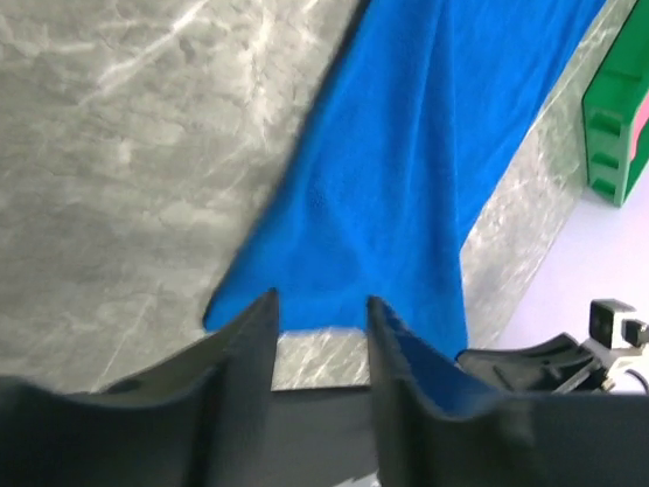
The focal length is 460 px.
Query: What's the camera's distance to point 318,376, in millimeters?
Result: 343 mm
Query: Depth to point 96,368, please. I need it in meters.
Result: 0.191 m
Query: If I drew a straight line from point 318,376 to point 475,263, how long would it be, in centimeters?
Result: 24.7 cm
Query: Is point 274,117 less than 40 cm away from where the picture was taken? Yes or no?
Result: Yes
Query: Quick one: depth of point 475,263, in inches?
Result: 19.7 in
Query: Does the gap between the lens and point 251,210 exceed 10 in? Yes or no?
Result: No
